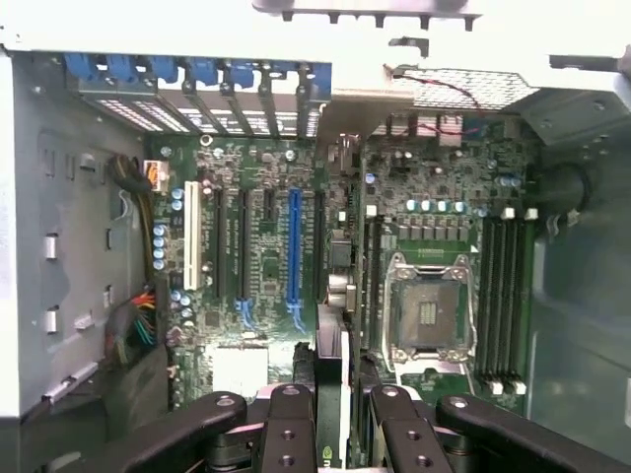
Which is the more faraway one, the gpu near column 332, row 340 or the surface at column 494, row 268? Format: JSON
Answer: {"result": "surface at column 494, row 268"}
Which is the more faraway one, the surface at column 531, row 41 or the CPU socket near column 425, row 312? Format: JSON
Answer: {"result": "CPU socket near column 425, row 312"}
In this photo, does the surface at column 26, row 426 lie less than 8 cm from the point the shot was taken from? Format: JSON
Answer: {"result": false}
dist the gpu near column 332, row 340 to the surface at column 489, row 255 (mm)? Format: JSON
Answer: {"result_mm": 242}
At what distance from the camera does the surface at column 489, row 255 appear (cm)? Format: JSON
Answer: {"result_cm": 33.1}
